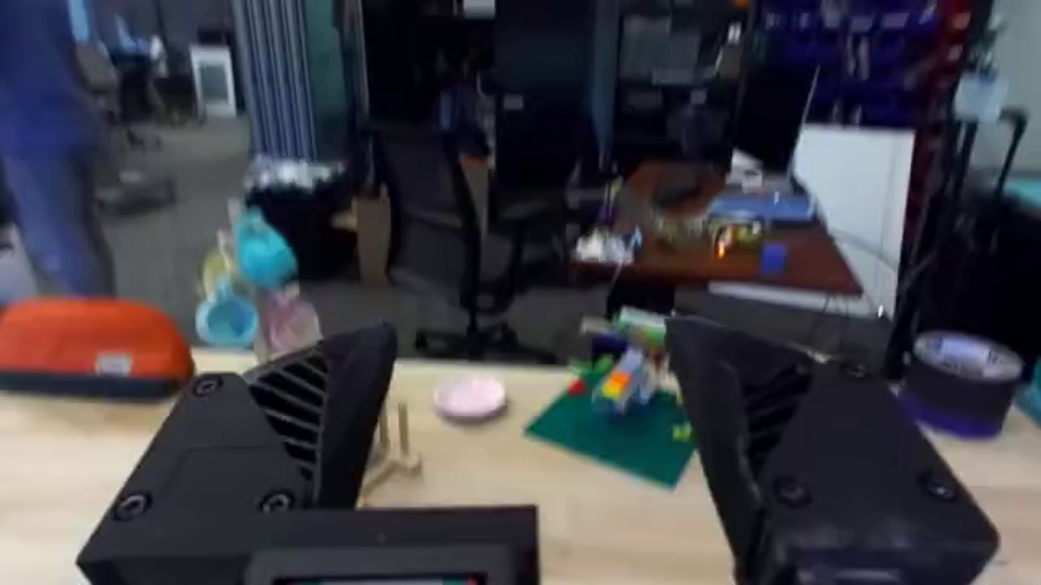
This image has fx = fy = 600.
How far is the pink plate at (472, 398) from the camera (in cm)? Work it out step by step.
Actual size ~ 7.6 cm
Endpoints: (435, 398), (505, 398)
Size in the image = 505 - 435 = 70 px
Distance from the camera = focal length * actual size / size in the image = 600 * 7.6 / 70 = 65.1 cm
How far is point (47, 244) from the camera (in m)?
2.297
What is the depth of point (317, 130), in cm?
405.9
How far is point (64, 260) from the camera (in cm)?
233.5
